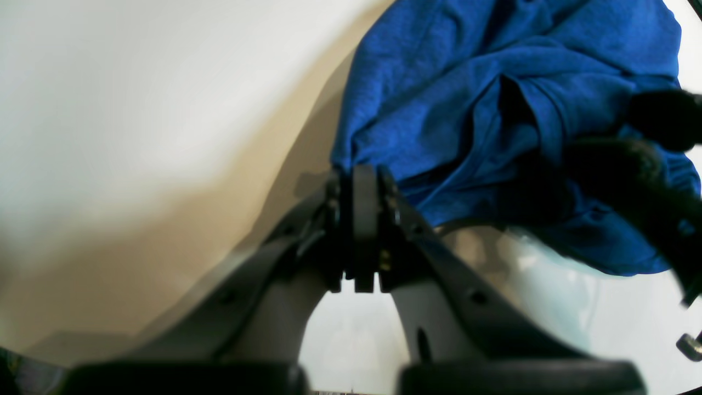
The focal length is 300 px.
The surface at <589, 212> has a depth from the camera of 164 mm.
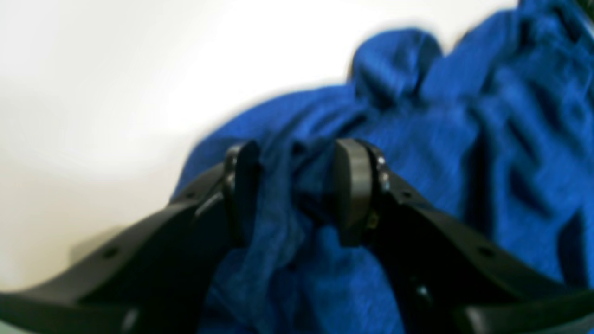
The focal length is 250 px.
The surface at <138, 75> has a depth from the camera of 125 mm.
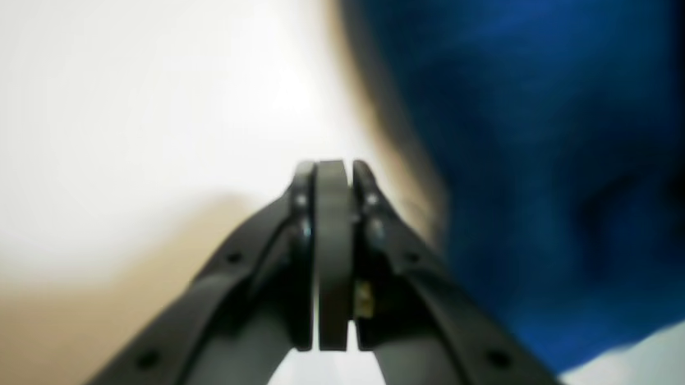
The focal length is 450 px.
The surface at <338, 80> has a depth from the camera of 153 mm.
